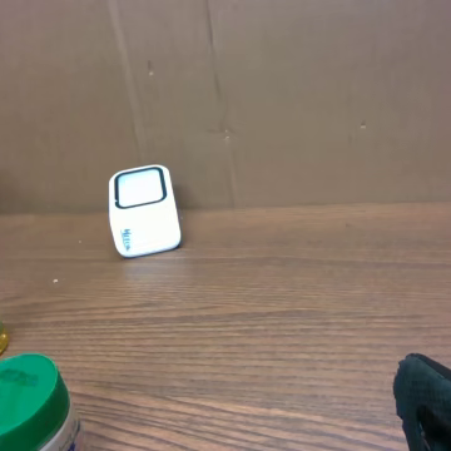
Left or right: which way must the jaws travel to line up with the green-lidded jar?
To line up with the green-lidded jar, the gripper must shift left.
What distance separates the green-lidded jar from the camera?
In this image, the depth of the green-lidded jar is roughly 226 mm.
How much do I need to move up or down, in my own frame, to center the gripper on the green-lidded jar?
From the hand camera's perspective, the green-lidded jar is offset from the gripper centerline by 125 mm down.
